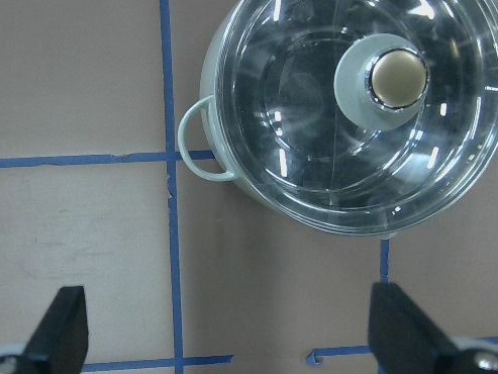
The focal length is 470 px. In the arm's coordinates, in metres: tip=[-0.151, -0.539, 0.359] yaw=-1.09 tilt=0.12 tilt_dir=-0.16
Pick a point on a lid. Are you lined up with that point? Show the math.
Lid: at (344, 17)
Where the gripper would land: (187, 184)
Error right in the picture: about 0.142 m
Error up in the picture: about 0.156 m
Picture right, in the arm's axes = (cos(yaw), sin(yaw)) = (cos(-1.09), sin(-1.09)) = (0.462, -0.887)
Picture up, in the arm's axes = (-sin(yaw), cos(yaw)) = (0.887, 0.462)
Move = error right * picture right + error up * picture up = 0.142 * (0.462, -0.887) + 0.156 * (0.887, 0.462) = (0.204, -0.054) m
New position = tip + move = (-0.151, -0.539) + (0.204, -0.054) = (0.053, -0.593) m
Length of the move = sqrt(0.204^2 + (-0.054)^2) = 0.211 m
Lined up (within 0.02 m)? 0.211 >= 0.02, so no
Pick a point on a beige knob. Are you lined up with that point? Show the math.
Beige knob: at (399, 76)
Where the gripper would land: (187, 184)
Error right in the picture: about 0.139 m
Error up in the picture: about 0.091 m
Picture right, in the arm's axes = (cos(yaw), sin(yaw)) = (cos(-1.09), sin(-1.09)) = (0.462, -0.887)
Picture up, in the arm's axes = (-sin(yaw), cos(yaw)) = (0.887, 0.462)
Move = error right * picture right + error up * picture up = 0.139 * (0.462, -0.887) + 0.091 * (0.887, 0.462) = (0.145, -0.081) m
New position = tip + move = (-0.151, -0.539) + (0.145, -0.081) = (-0.006, -0.620) m
Length of the move = sqrt(0.145^2 + (-0.081)^2) = 0.166 m
Lined up (within 0.02 m)? 0.166 >= 0.02, so no
